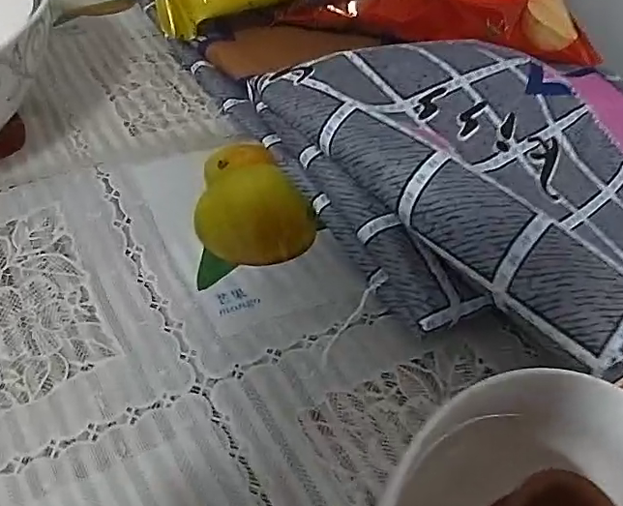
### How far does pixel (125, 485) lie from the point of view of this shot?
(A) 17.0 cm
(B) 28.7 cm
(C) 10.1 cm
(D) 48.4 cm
A

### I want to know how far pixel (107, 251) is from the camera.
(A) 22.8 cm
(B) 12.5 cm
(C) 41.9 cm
A

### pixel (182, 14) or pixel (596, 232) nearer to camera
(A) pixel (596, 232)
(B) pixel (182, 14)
A

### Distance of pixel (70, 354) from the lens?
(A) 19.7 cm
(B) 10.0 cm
A

